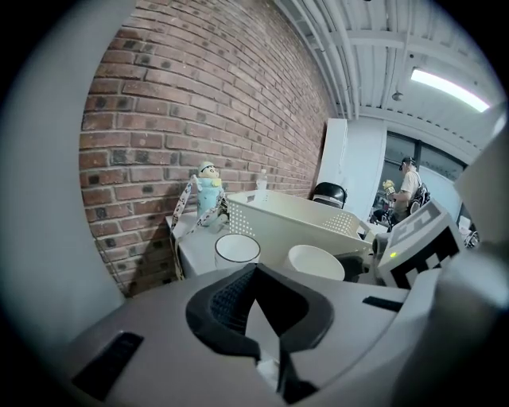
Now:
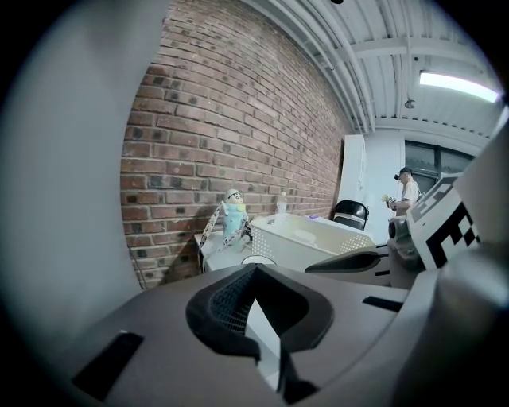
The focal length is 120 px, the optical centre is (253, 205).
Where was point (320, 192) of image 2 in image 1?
[300, 173]
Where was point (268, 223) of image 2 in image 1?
[247, 199]
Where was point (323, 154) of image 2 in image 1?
[305, 134]
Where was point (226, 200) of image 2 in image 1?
[199, 174]
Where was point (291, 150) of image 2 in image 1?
[273, 126]
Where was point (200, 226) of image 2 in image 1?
[171, 207]
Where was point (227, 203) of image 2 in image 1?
[200, 178]
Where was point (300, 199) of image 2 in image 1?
[280, 178]
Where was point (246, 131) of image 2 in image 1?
[224, 100]
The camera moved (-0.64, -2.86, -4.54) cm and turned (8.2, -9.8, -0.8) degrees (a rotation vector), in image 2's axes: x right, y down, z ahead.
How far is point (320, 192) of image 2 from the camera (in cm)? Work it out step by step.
Same point in image 1: (300, 173)
Lens distortion: small
Corrected for the turn = (300, 173) rotated by (-8.2, 9.8, 0.8) degrees = (324, 190)
Disparity in x = 324 - 320 = 4 px, too small to triangulate
Estimated depth ≈ 120.8 cm
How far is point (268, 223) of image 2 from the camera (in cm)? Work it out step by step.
Same point in image 1: (247, 199)
Lens distortion: small
Corrected for the turn = (247, 199) rotated by (-8.2, 9.8, 0.8) degrees = (268, 216)
Disparity in y = 216 - 223 = -7 px, too small to triangulate
Estimated depth ≈ 42.8 cm
